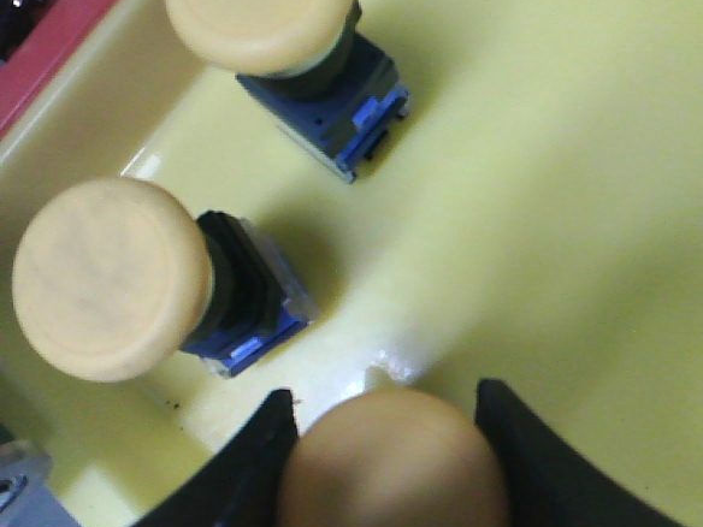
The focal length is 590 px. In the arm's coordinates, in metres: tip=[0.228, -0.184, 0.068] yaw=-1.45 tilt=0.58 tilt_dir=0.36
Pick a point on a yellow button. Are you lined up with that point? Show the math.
Yellow button: pixel (113, 262)
Where the gripper would land: (396, 432)
Error right in the image ≈ -0.048 m
Error up in the image ≈ 0.032 m
Image right, in the arm's axes = (cos(yaw), sin(yaw)) = (cos(-1.45), sin(-1.45)) = (0.121, -0.993)
Image up, in the arm's axes = (-sin(yaw), cos(yaw)) = (0.993, 0.121)
Move = error right × image right + error up × image up = -0.048 × (0.121, -0.993) + 0.032 × (0.993, 0.121) = (0.026, 0.052) m
New position = tip + move = (0.228, -0.184) + (0.026, 0.052) = (0.254, -0.132) m
Length of the move = √(0.026² + 0.052²) = 0.058 m
Lined up (within 0.02 m)? 0.058 ≥ 0.02, so no
